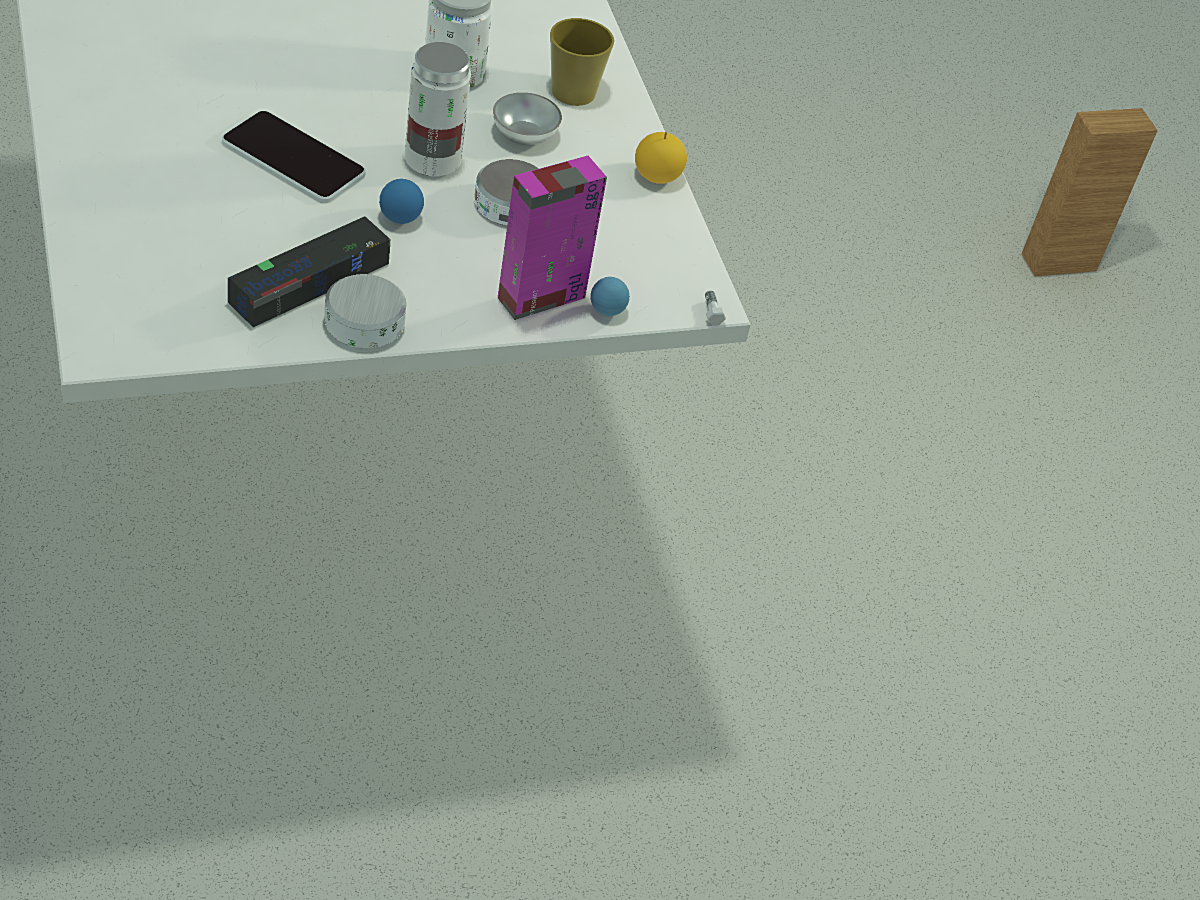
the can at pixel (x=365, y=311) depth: 203 cm
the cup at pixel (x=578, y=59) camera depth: 231 cm
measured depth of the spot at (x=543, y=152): 230 cm
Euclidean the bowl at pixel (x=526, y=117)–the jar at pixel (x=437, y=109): 19 cm
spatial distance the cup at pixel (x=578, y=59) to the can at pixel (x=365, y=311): 48 cm
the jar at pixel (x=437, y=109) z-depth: 217 cm
